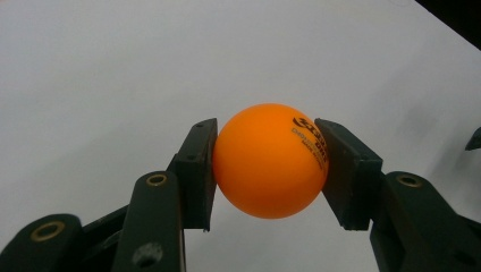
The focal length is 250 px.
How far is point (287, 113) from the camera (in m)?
0.09
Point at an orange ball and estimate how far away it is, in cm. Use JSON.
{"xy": [271, 161], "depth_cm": 8.0}
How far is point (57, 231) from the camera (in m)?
0.06
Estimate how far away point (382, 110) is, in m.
0.26
